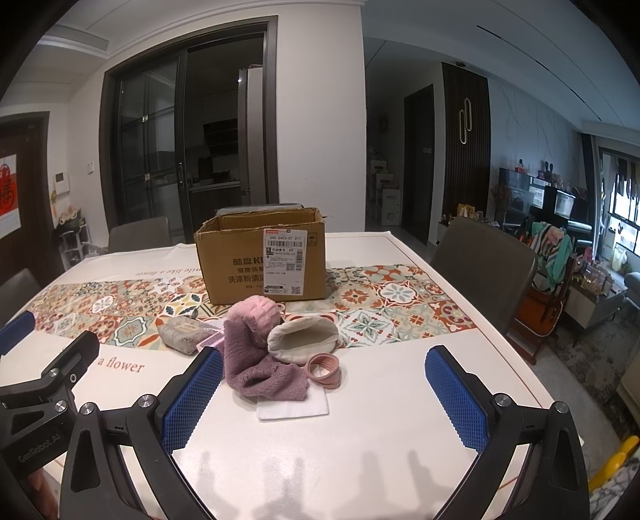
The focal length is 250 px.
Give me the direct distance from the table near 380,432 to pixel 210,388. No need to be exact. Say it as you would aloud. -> two hundred eight millimetres
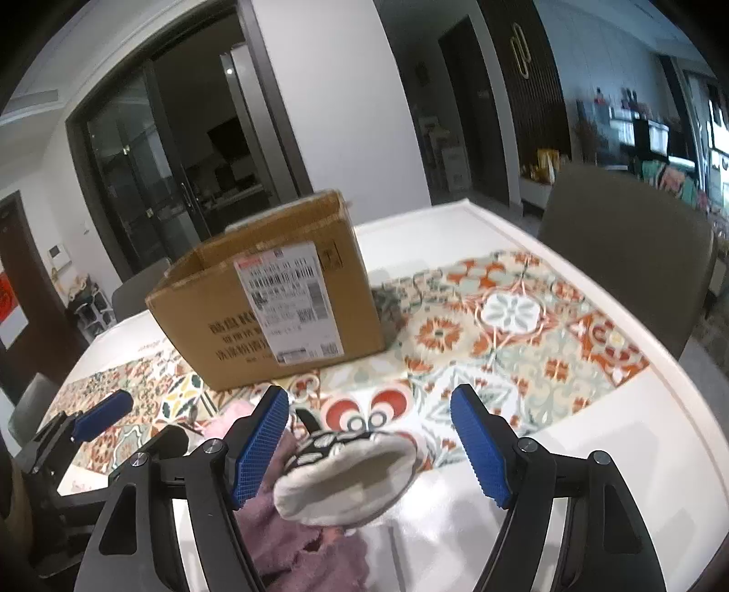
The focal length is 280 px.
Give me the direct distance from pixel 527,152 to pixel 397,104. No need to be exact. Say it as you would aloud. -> one thousand five hundred six millimetres
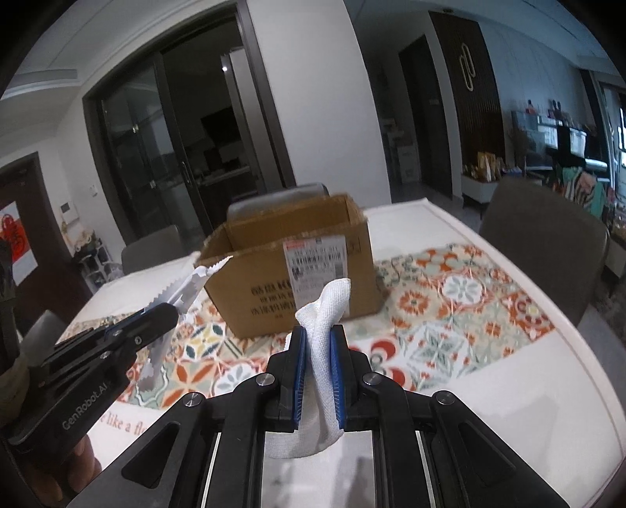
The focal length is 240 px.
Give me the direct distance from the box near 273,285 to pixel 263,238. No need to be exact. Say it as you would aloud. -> one hundred forty-four millimetres
